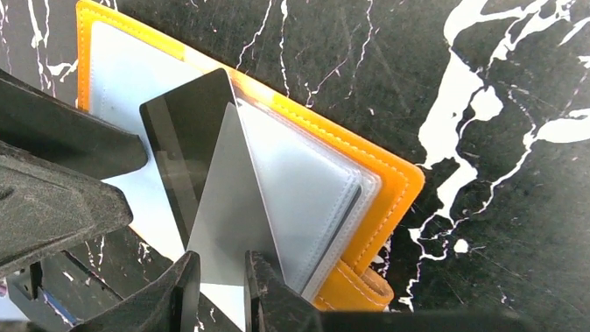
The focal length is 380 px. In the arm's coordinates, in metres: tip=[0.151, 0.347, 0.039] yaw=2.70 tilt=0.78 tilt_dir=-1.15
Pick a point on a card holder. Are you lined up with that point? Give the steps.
Card holder: pixel (354, 289)
Going straight down, the gripper lands at: (236, 248)
Offset right in the image: about 0.049 m
Offset up in the image: about -0.002 m
Image right, in the arm's axes = (cos(yaw), sin(yaw)) = (cos(2.70), sin(2.70)) = (-0.904, 0.427)
Image up, in the arm's axes = (-sin(yaw), cos(yaw)) = (-0.427, -0.904)
Move = offset right * image right + offset up * image up = 0.049 * (-0.904, 0.427) + (-0.002) * (-0.427, -0.904) = (-0.043, 0.023) m
New position = tip + move = (0.151, 0.347) + (-0.043, 0.023) = (0.108, 0.370) m
Length of the move = sqrt((-0.043)^2 + 0.023^2) = 0.049 m
Lined up (within 0.02 m)? 0.049 >= 0.02, so no
